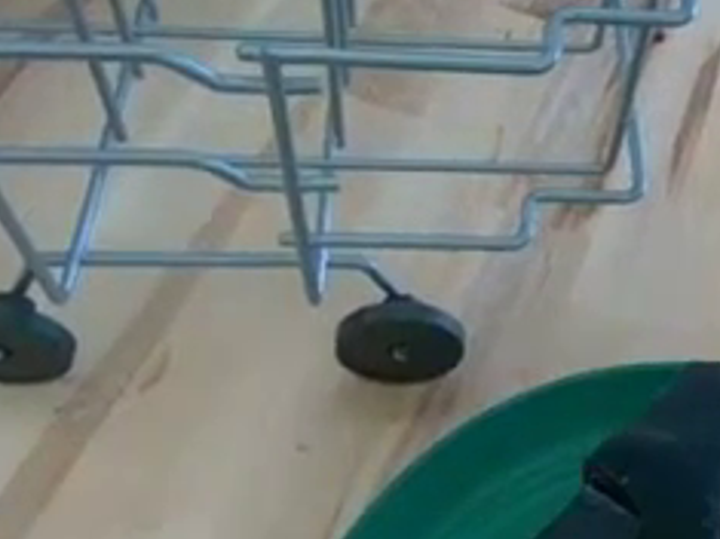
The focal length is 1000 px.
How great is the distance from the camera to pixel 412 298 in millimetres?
361

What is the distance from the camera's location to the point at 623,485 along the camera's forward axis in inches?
2.87

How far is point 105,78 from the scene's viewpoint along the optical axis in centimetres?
43.4

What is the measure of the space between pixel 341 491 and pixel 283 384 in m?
0.05

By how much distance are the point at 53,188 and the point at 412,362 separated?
16.4cm

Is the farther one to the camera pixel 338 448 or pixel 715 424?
pixel 338 448

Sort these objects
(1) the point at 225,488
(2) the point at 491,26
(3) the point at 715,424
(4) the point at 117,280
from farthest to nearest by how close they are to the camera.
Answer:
(2) the point at 491,26, (4) the point at 117,280, (1) the point at 225,488, (3) the point at 715,424

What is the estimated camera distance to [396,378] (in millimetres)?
365

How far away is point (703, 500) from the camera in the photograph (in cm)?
6.9

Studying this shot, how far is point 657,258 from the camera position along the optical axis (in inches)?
15.40

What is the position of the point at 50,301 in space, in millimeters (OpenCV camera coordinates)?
(-107, 11, 396)

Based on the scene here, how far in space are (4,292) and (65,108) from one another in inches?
4.32

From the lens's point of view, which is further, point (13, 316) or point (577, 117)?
point (577, 117)

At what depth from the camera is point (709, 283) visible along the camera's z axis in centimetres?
38.3

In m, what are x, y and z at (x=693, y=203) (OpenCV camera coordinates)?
(0.141, -0.028, 0.405)

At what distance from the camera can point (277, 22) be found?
0.47 m

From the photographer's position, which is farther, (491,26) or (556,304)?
(491,26)

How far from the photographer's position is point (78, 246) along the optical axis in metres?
0.40

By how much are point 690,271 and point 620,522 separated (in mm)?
339

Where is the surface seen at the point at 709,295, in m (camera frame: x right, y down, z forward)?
(0.138, 0.011, 0.379)

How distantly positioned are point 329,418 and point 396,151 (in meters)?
0.12

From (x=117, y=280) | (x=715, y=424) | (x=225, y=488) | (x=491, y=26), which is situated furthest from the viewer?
(x=491, y=26)

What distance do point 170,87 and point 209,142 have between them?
0.04 m
